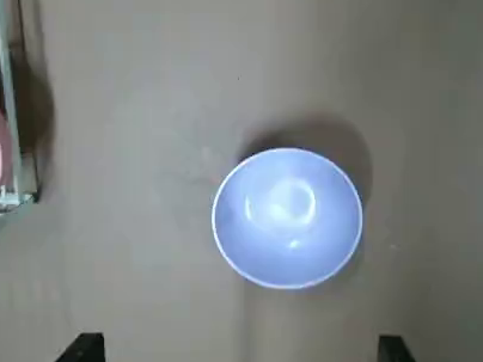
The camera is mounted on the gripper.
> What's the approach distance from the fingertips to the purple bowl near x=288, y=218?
about 0.312 m
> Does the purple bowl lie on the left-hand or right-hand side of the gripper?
right
